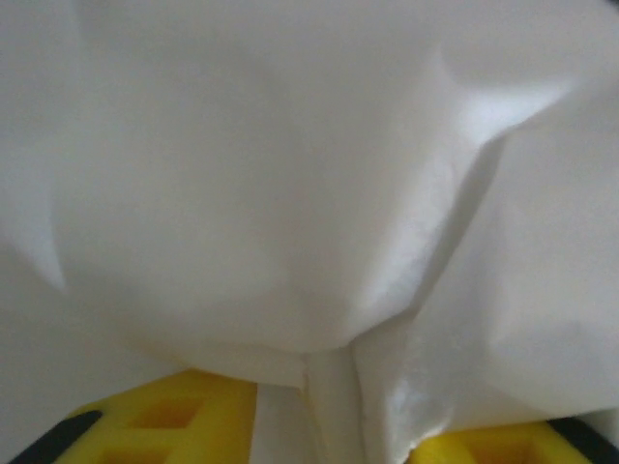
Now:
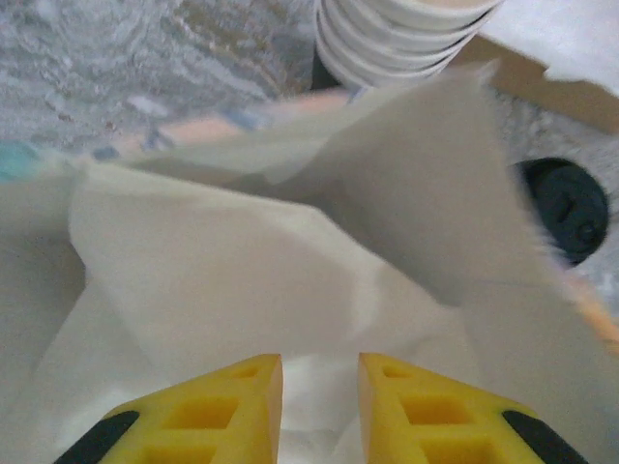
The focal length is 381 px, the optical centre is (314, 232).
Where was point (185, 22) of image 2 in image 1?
out of view
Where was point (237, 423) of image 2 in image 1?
on the gripper
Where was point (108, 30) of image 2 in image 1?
out of view
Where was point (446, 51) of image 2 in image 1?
out of view
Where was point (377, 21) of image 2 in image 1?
out of view
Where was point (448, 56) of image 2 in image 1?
out of view
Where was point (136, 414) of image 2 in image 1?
on the gripper
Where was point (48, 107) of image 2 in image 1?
out of view
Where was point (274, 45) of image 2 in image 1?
out of view
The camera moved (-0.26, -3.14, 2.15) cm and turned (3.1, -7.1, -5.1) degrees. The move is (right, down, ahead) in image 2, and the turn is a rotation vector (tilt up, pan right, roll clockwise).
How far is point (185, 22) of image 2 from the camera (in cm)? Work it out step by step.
Match in image 1: out of view, so can't triangulate
Estimated depth ≈ 31.4 cm
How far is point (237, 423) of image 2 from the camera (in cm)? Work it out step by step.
Match in image 1: it moves with the camera, so can't triangulate
Estimated depth ≈ 6.0 cm
